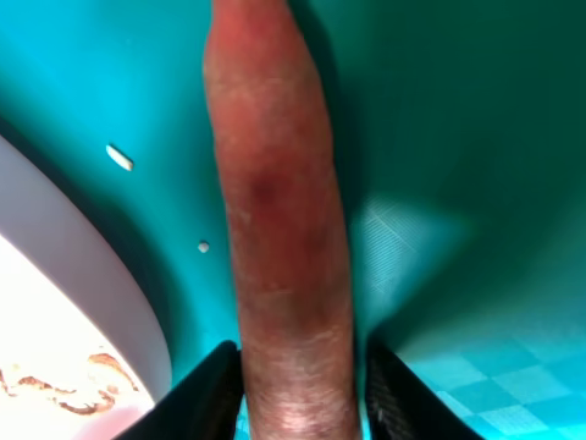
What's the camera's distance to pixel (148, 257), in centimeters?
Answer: 9.5 centimeters
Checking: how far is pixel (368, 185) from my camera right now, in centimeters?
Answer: 6.8 centimeters
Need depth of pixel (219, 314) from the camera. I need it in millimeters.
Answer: 103 millimeters
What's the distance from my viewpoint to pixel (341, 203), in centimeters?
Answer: 7.2 centimeters
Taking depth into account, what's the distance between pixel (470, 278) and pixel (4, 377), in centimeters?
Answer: 16.4 centimeters
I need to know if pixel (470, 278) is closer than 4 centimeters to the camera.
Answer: no
